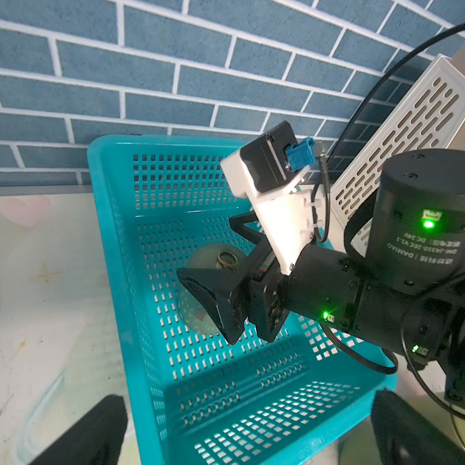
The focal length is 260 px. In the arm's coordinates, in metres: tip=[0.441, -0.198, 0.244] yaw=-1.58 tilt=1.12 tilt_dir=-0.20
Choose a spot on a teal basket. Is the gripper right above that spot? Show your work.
Teal basket: at (255, 401)
Going straight down, the gripper lands at: (169, 428)
Offset right in the image ≈ 0.097 m
Offset up in the image ≈ 0.027 m
Image right, in the arm's axes = (cos(yaw), sin(yaw)) = (cos(-1.58), sin(-1.58)) = (-0.009, -1.000)
Image up, in the arm's axes = (-sin(yaw), cos(yaw)) = (1.000, -0.009)
Move = offset right × image right + offset up × image up = 0.097 × (-0.009, -1.000) + 0.027 × (1.000, -0.009) = (0.026, -0.097) m
Target = tip + move = (0.441, -0.198) + (0.026, -0.097) = (0.467, -0.295) m
Length of the move = √(0.026² + (-0.097)²) = 0.100 m
Lined up (within 0.02 m)? 0.100 ≥ 0.02, so no
